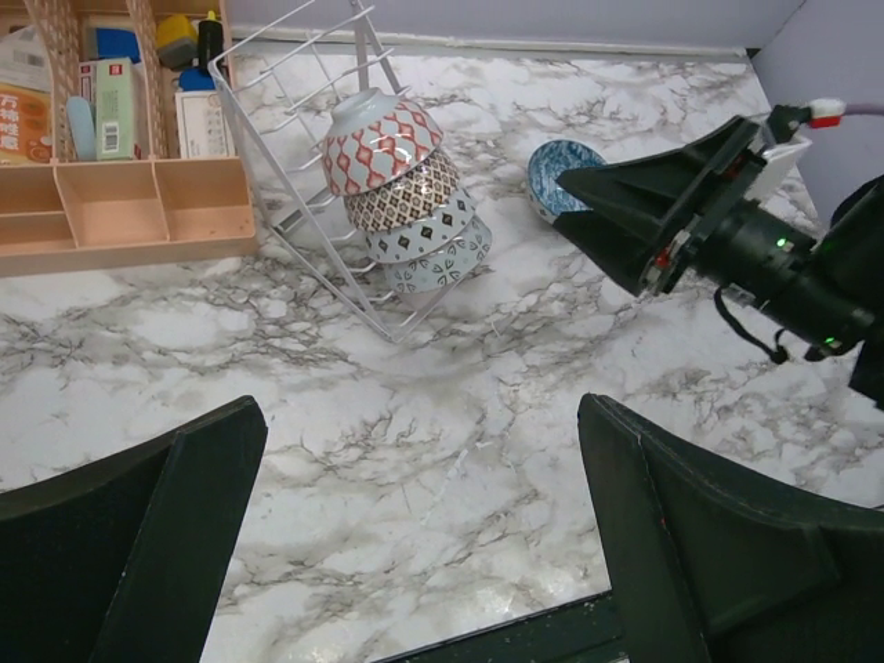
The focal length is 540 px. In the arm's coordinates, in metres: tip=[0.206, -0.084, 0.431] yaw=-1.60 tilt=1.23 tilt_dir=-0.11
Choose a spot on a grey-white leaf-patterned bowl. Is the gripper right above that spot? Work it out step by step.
Grey-white leaf-patterned bowl: pixel (446, 265)
Spot straight below the gripper: (335, 499)
Offset right in the picture ≈ 0.081 m
Offset up in the picture ≈ 0.200 m
Picture right, in the arm's axes = (cos(yaw), sin(yaw)) = (cos(-1.60), sin(-1.60)) = (-0.029, -1.000)
Picture up, in the arm's axes = (-sin(yaw), cos(yaw)) = (1.000, -0.029)
Move = offset right × picture right + offset up × picture up = 0.081 × (-0.029, -1.000) + 0.200 × (1.000, -0.029) = (0.198, -0.087) m
Target = tip + move = (0.206, -0.084) + (0.198, -0.087) = (0.404, -0.171) m
Distance to move = √(0.198² + (-0.087)²) = 0.216 m
Lined up (within 0.02 m)? 0.216 ≥ 0.02, so no
